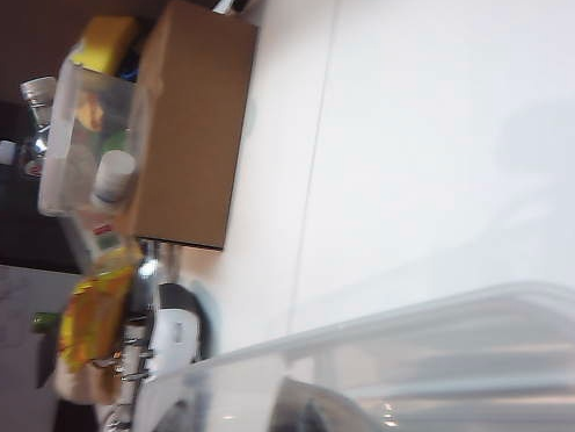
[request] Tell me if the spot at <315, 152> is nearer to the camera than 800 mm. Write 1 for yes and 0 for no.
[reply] 1
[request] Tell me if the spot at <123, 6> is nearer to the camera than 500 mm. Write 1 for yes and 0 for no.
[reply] 0
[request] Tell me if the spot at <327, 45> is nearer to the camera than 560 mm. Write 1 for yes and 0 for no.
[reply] 1
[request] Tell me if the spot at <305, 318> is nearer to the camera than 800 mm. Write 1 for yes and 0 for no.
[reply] 1
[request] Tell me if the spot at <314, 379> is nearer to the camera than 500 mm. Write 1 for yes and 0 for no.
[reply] 1
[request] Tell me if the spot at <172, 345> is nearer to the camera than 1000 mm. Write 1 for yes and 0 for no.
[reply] 1
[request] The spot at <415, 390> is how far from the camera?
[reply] 250 mm
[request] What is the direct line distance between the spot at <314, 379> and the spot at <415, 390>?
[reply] 99 mm
